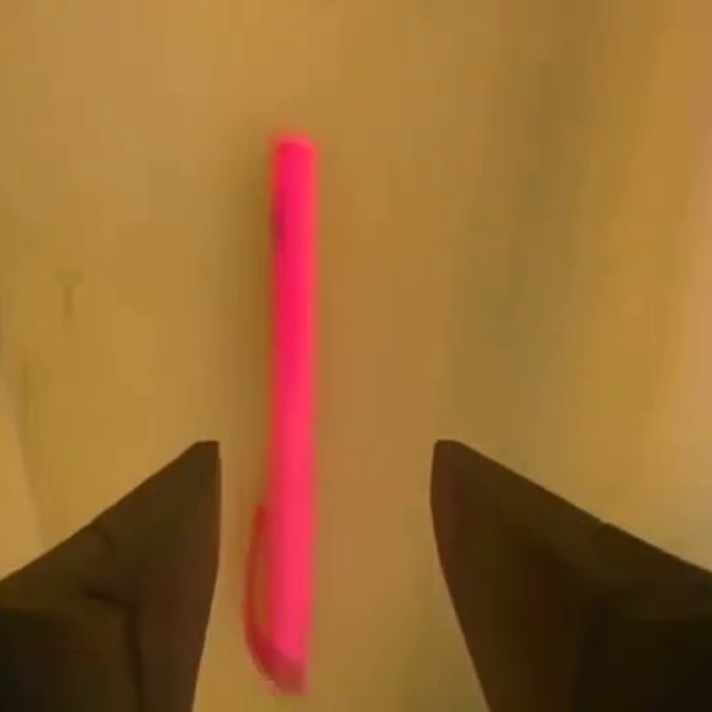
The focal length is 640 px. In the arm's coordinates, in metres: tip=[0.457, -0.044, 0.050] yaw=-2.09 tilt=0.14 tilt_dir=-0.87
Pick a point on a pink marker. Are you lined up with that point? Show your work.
Pink marker: at (291, 376)
Going straight down, the gripper lands at: (304, 392)
Error right in the picture ≈ -0.003 m
Error up in the picture ≈ 0.004 m
Picture right, in the arm's axes = (cos(yaw), sin(yaw)) = (cos(-2.09), sin(-2.09)) = (-0.496, -0.868)
Picture up, in the arm's axes = (-sin(yaw), cos(yaw)) = (0.868, -0.496)
Move = error right × picture right + error up × picture up = -0.003 × (-0.496, -0.868) + 0.004 × (0.868, -0.496) = (0.005, 0.001) m
Goal = tip + move = (0.457, -0.044) + (0.005, 0.001) = (0.462, -0.043) m
Distance to move = √(0.005² + 0.001²) = 0.005 m
Lined up (within 0.02 m)? 0.005 < 0.02, so yes
